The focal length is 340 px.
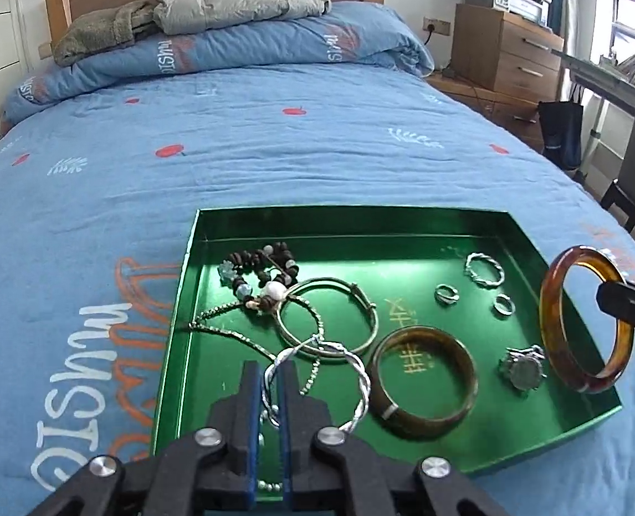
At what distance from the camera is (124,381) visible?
0.592 feet

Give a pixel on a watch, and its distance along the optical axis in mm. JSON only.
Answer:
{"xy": [522, 368], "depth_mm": 193}

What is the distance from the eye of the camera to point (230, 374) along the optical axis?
19.3 centimetres

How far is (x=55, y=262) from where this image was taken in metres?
0.256

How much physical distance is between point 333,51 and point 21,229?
1.047 meters

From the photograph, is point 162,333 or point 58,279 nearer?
point 162,333

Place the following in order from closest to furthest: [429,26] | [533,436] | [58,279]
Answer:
[533,436] < [58,279] < [429,26]

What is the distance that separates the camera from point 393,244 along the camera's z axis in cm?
29.7

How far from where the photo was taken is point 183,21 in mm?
815

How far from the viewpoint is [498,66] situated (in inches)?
49.35

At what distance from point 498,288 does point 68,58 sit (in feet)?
4.179

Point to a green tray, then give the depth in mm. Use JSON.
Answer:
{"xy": [385, 218], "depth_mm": 295}

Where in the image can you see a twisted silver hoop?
(355, 378)

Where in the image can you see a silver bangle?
(327, 320)

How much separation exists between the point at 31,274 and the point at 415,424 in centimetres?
34.9

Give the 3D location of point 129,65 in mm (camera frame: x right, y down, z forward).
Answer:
(-568, -633, 836)

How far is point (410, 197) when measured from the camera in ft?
1.231

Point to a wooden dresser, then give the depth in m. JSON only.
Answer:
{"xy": [505, 51], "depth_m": 1.201}

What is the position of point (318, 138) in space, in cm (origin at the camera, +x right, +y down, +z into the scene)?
(0.5, -17.7, 48.6)

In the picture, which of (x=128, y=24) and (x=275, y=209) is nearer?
(x=275, y=209)

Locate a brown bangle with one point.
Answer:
(424,387)

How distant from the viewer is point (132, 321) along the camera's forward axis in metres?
0.217

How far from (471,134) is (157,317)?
639 millimetres
